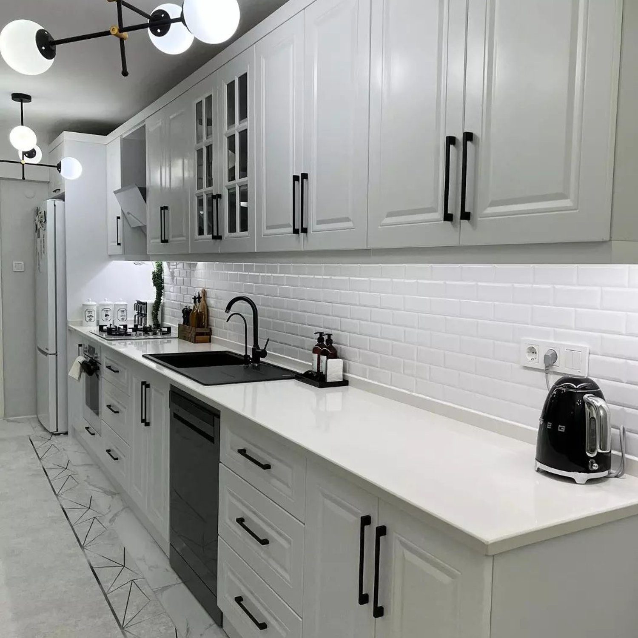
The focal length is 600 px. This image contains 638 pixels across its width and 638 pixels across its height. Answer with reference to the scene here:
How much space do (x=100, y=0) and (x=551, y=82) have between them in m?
2.29

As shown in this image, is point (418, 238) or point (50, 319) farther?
point (50, 319)

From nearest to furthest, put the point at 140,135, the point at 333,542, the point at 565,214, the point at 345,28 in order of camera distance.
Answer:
the point at 565,214, the point at 333,542, the point at 345,28, the point at 140,135

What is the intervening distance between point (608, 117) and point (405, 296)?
1197 mm

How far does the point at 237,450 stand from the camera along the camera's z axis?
2176 millimetres

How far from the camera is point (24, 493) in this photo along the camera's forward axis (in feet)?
12.7

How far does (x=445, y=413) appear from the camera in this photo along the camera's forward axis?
2.16 metres

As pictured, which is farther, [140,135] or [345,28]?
[140,135]

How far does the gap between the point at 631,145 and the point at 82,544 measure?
10.3 feet

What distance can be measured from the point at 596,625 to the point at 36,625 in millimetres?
2189

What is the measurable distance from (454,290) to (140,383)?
1938 millimetres

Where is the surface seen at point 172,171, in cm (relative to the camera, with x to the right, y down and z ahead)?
(-89, -89, 362)

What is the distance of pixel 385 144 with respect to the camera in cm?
189

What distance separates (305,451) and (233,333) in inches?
83.7

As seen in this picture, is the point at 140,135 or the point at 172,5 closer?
the point at 172,5

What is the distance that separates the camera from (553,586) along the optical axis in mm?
1303

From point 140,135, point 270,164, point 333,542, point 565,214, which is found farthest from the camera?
point 140,135

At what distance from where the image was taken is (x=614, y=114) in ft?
4.12

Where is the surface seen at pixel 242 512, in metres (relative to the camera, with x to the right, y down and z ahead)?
(-0.27, 0.69, 2.16)

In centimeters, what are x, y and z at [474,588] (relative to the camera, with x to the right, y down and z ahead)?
(31, 54, 121)

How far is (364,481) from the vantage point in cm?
149

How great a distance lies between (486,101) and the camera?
60.0 inches

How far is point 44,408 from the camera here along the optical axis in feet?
17.7
